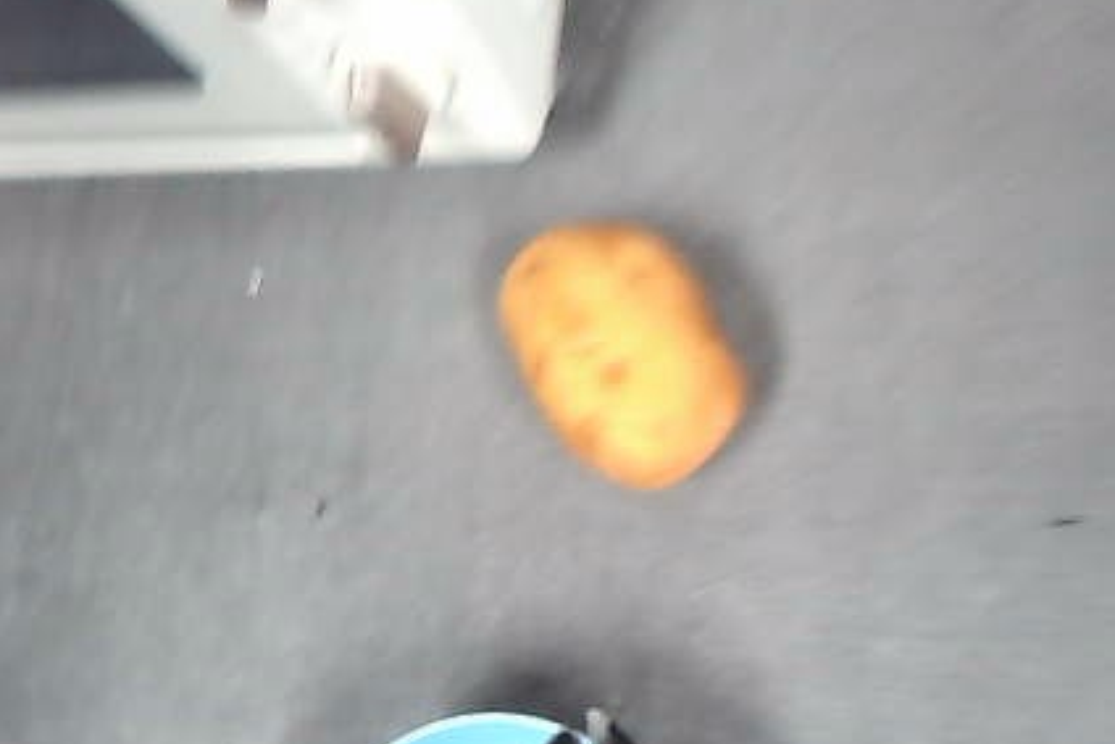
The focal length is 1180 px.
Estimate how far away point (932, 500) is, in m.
0.368
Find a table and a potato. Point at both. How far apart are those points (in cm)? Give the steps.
Table: at (1105, 690), depth ≈ 34.4 cm
Potato: at (627, 350), depth ≈ 34.5 cm
Offset in the image plane ≈ 17.0 cm
Depth offset = 34.5 - 34.4 = 0.1 cm
Total distance = √(offset in the image plane² + depth offset²) = √(17.0² + 0.1²) = 17.0 cm
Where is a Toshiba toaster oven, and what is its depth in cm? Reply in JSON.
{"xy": [261, 61], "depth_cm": 36.1}
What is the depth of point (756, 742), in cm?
36.8
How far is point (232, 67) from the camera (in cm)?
36.9
